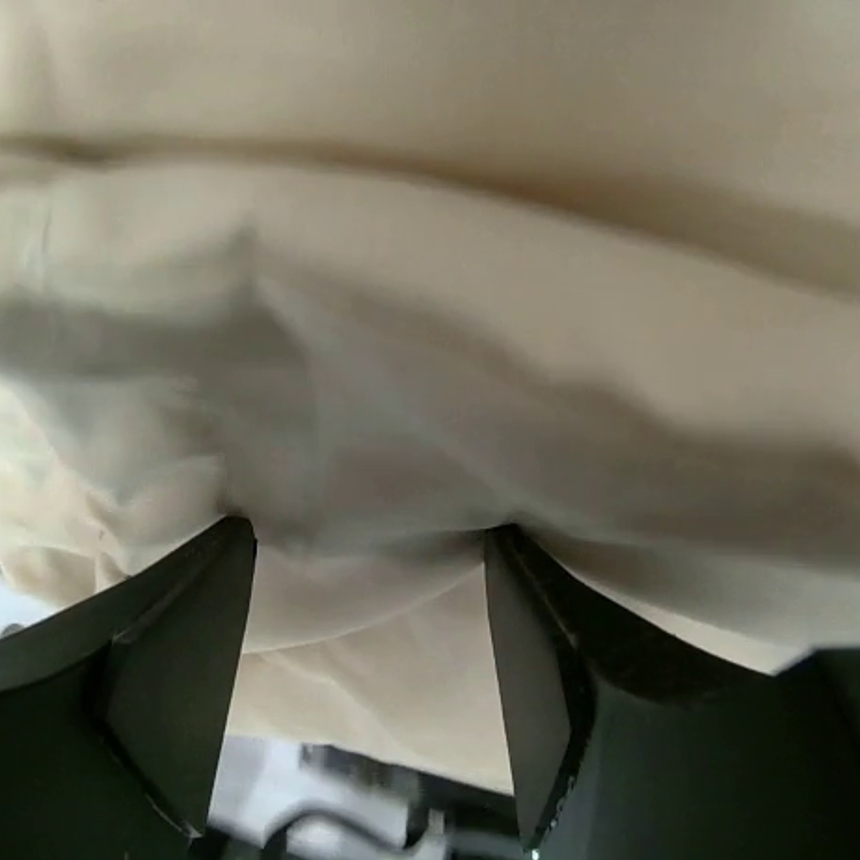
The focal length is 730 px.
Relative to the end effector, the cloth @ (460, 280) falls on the right.
